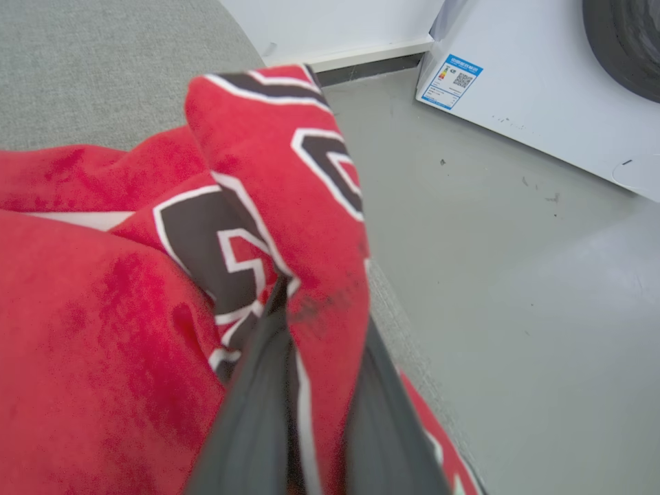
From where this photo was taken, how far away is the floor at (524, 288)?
about 60.2 cm
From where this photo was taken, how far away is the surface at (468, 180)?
about 66.6 cm
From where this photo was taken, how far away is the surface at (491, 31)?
about 55.2 cm
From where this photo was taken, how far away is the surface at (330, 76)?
about 69.8 cm
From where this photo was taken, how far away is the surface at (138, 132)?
about 17.1 cm
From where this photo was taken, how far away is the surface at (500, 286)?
about 58.9 cm
